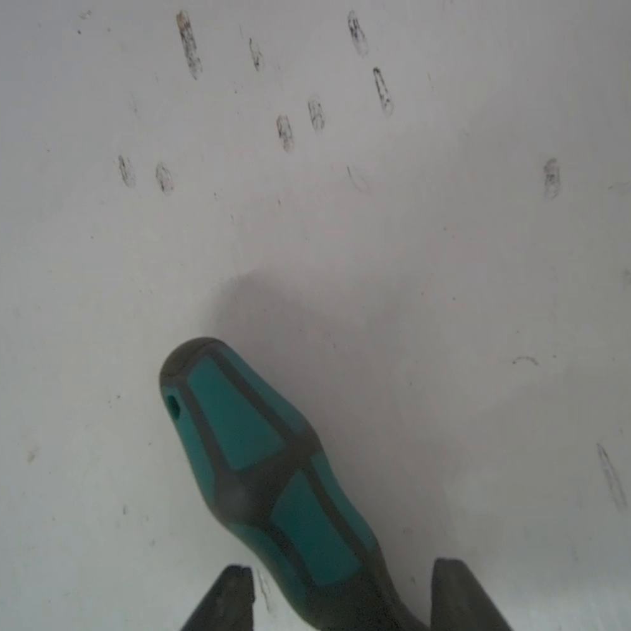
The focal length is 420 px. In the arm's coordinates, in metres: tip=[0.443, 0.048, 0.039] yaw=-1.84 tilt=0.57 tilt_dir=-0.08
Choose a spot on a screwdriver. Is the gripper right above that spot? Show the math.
Screwdriver: at (261, 467)
Where the gripper would land: (333, 579)
Error right in the image ≈ -0.016 m
Error up in the image ≈ 0.023 m
Image right, in the arm's axes = (cos(yaw), sin(yaw)) = (cos(-1.84), sin(-1.84)) = (-0.266, -0.964)
Image up, in the arm's axes = (-sin(yaw), cos(yaw)) = (0.964, -0.266)
Move = error right × image right + error up × image up = -0.016 × (-0.266, -0.964) + 0.023 × (0.964, -0.266) = (0.026, 0.009) m
Target = tip + move = (0.443, 0.048) + (0.026, 0.009) = (0.469, 0.057) m
Length of the move = √(0.026² + 0.009²) = 0.028 m
Lined up (within 0.02 m)? 0.028 ≥ 0.02, so no
